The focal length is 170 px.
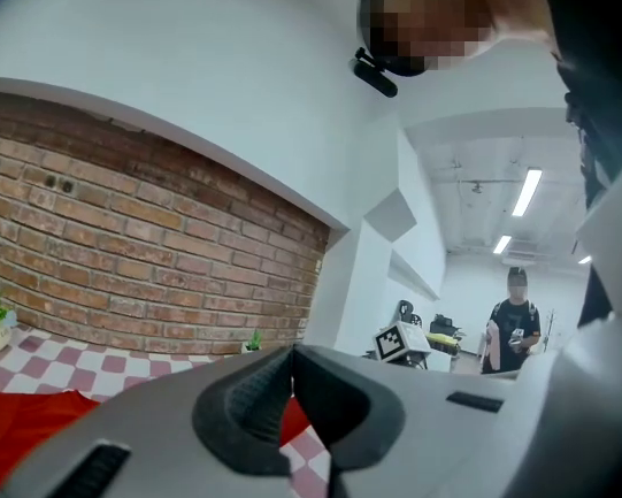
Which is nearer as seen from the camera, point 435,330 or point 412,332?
point 412,332

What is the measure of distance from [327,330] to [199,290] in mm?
596

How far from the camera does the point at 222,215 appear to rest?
1.827 ft

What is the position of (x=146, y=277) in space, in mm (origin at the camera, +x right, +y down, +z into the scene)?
(-489, 79, 383)

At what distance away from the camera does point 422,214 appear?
6.682 feet

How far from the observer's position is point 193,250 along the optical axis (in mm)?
490

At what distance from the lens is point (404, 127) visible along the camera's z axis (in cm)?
90.6

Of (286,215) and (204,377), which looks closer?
(204,377)

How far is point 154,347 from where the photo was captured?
1.247ft

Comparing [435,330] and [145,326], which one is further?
[435,330]

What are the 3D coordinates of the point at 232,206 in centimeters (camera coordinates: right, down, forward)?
(-27.8, -15.8, 58.2)

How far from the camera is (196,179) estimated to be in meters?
0.483

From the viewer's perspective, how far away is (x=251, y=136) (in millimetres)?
474

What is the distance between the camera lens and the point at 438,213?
3118 millimetres

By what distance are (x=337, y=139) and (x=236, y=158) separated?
543mm

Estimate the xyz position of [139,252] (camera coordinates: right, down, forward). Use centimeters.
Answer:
(-49.9, 0.1, 37.0)

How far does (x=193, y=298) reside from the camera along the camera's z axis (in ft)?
1.603

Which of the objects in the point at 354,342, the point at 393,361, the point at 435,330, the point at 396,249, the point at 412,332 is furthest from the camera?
the point at 435,330

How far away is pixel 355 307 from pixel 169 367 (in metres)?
0.807

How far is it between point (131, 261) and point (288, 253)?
0.589 metres

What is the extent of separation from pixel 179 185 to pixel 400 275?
2.157 metres

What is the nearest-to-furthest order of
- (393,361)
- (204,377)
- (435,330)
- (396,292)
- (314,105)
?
1. (204,377)
2. (393,361)
3. (314,105)
4. (396,292)
5. (435,330)

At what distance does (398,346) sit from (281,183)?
560 millimetres
